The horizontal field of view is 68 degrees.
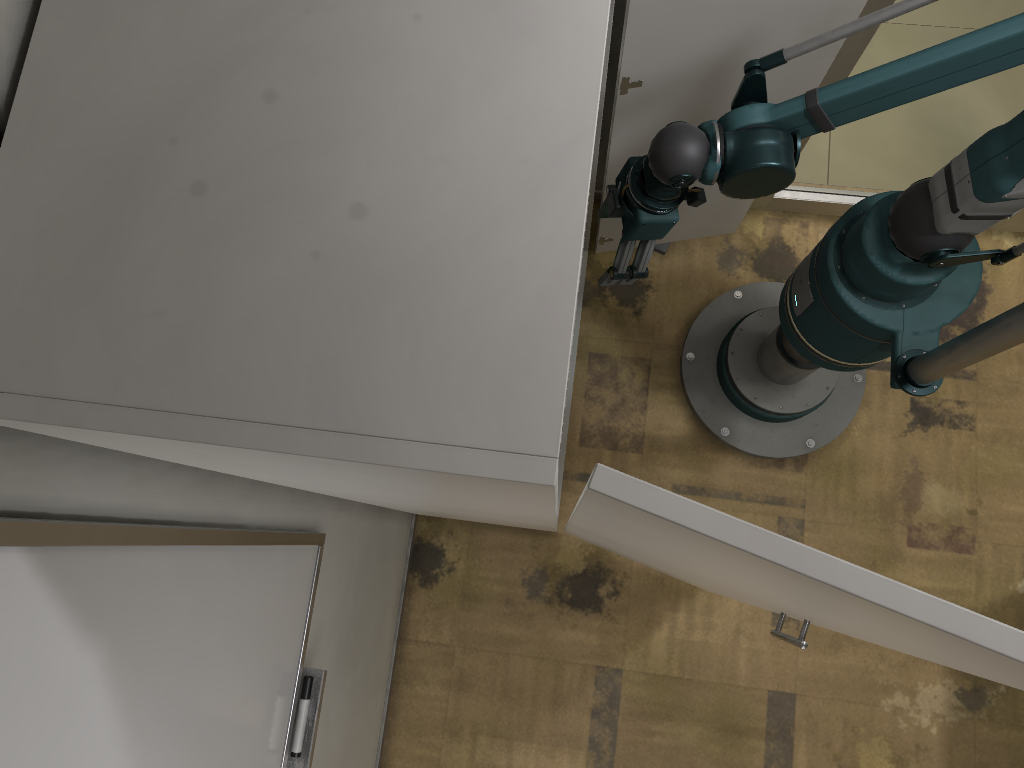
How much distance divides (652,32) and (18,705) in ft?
4.457

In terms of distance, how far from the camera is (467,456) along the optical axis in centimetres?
49.0

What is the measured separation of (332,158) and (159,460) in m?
0.472

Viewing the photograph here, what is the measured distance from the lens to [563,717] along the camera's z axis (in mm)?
2228

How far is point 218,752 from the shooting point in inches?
41.87

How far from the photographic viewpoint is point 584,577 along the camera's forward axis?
2.306 meters

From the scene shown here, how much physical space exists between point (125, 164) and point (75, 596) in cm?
40.8

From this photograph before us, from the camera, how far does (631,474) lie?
7.747 ft

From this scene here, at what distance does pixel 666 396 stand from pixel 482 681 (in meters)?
1.031

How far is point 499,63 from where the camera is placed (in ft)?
1.793

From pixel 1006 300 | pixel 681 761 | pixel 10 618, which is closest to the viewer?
pixel 10 618

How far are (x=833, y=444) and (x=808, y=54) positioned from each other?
1.243 m

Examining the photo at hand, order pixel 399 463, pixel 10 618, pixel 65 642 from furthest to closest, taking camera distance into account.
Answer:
pixel 65 642 > pixel 10 618 > pixel 399 463

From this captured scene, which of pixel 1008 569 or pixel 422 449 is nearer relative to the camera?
pixel 422 449

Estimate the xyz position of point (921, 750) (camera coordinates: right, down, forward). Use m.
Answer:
(1.159, 1.037, 2.156)

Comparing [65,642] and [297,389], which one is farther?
[65,642]

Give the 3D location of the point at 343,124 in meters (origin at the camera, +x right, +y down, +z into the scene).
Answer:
(-0.120, -0.185, 0.544)

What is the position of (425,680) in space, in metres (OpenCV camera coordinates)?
(-0.258, 0.884, 2.272)

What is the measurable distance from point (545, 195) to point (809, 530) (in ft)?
6.750

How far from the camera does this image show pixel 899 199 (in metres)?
1.288

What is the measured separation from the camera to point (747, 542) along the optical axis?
1.544ft

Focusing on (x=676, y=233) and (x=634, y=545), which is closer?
(x=634, y=545)

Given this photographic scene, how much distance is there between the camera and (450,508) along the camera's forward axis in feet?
4.145
